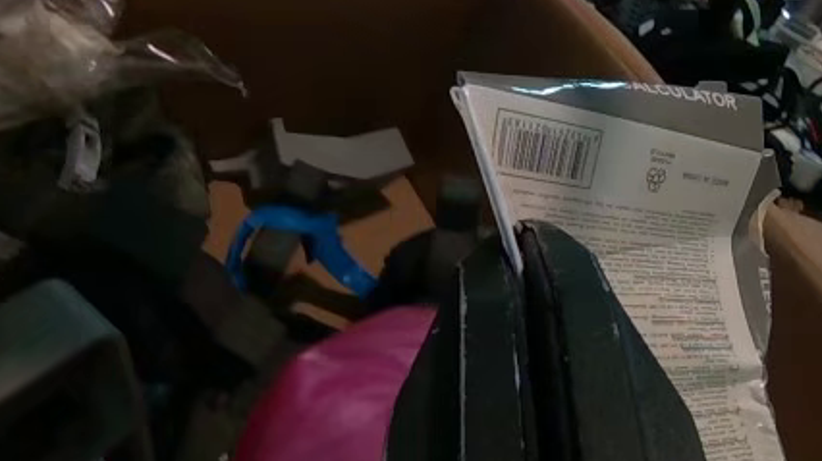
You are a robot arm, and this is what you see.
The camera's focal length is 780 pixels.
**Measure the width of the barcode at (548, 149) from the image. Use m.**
Close to 0.010 m.

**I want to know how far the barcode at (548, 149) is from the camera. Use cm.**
13.2 cm, roughly.

